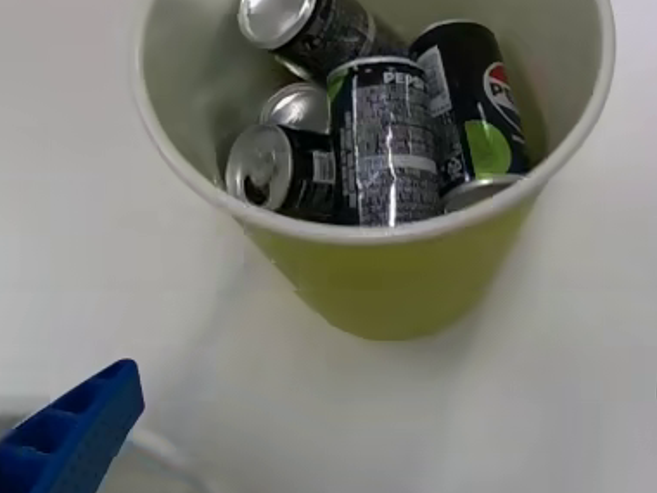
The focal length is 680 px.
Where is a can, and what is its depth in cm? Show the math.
Pixel: (382, 128)
Edges: (333, 144), (433, 138)
Apparent size = √((433 - 333)² + (144 - 138)²) = 100 px
Real size ≈ 4.8 cm
Depth = focal length × real size / apparent size = 680 × 4.8 / 100 = 32.6 cm
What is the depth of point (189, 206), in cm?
50.8
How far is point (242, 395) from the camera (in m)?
0.444
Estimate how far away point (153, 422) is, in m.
0.436
